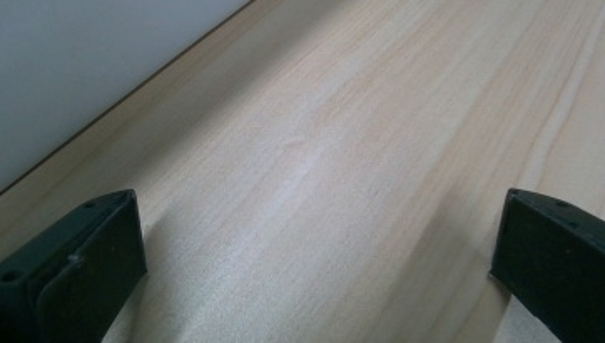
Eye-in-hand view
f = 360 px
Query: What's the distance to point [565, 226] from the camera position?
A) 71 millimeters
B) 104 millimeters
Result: A)
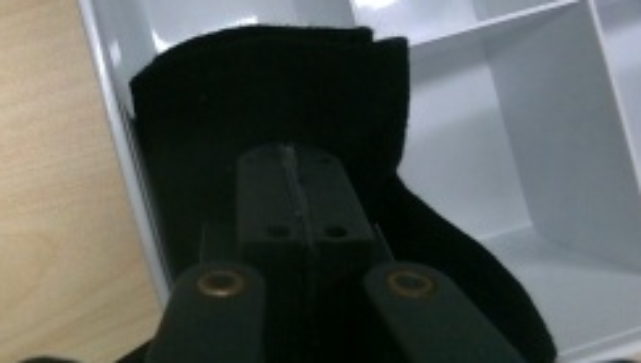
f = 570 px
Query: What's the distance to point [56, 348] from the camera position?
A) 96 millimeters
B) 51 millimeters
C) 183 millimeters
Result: C)
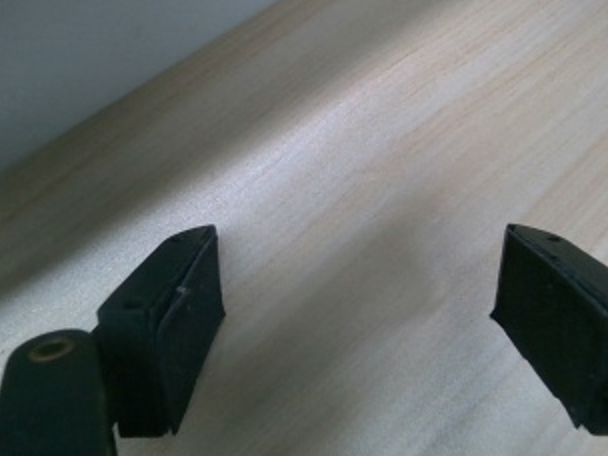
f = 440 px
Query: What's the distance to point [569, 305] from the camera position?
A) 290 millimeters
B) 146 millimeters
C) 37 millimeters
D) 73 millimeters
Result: D)
